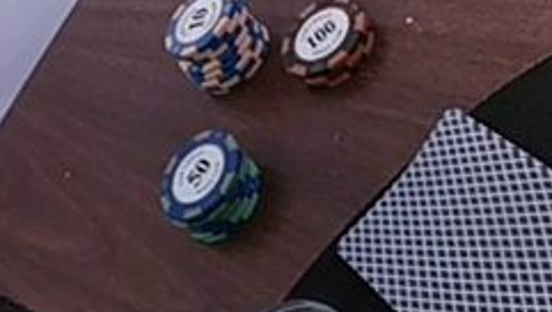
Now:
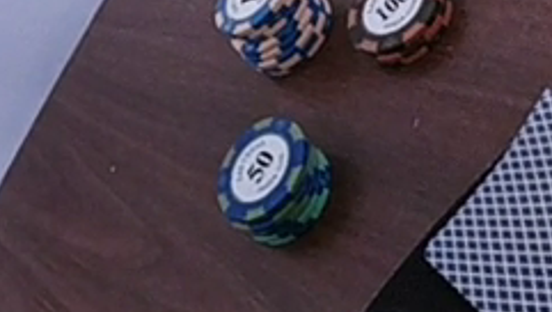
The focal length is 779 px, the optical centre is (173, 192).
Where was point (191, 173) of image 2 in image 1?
[137, 178]
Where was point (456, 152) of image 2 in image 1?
[369, 163]
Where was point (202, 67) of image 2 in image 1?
[152, 85]
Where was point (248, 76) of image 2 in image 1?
[192, 94]
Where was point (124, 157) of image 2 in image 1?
[78, 164]
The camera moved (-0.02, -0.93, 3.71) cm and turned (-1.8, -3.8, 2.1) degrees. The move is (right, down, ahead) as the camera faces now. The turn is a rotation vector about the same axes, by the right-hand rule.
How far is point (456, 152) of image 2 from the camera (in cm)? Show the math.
Match in image 1: (369, 163)
Lens distortion: too large to triangulate
Depth by eye ≈ 23.1 cm
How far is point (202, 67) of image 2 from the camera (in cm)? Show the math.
Match in image 1: (152, 85)
Lens distortion: small
Without the rotation = (152, 85) rotated by (1.8, 3.8, -2.1) degrees = (199, 60)
Disparity in y = 60 − 67 = -7 px, too small to triangulate
Depth by eye ≈ 35.8 cm
